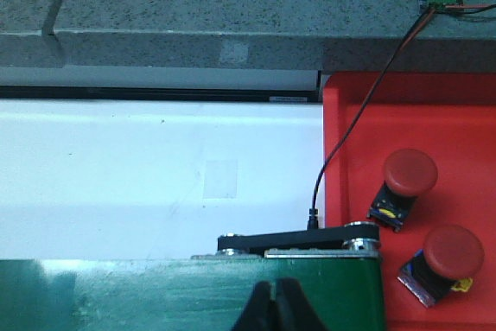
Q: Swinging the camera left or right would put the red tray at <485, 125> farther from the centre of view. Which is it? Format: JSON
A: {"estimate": "left"}
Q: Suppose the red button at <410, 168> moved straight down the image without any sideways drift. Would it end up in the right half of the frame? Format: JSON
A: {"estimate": "yes"}
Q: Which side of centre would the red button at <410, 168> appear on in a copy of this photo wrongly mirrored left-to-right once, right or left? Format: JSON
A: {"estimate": "left"}
